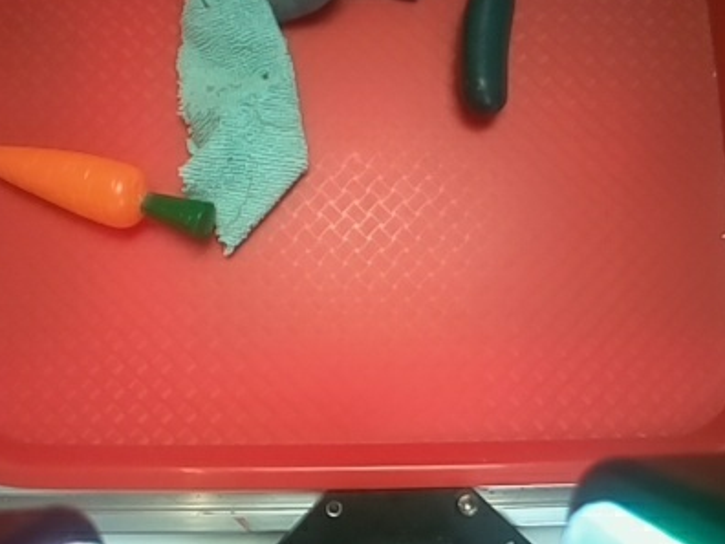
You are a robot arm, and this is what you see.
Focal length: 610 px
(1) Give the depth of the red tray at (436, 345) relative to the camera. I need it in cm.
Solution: 28.4 cm.
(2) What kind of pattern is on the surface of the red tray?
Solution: A raised basket-weave pattern
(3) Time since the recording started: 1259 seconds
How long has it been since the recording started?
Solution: It has been 1259 seconds since the recording started.
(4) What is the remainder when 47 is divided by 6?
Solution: It is 5.
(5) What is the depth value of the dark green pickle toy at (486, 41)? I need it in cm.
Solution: 28.5 cm.
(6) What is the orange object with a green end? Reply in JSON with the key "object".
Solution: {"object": "toy carrot"}
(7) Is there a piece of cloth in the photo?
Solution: Yes, there is.
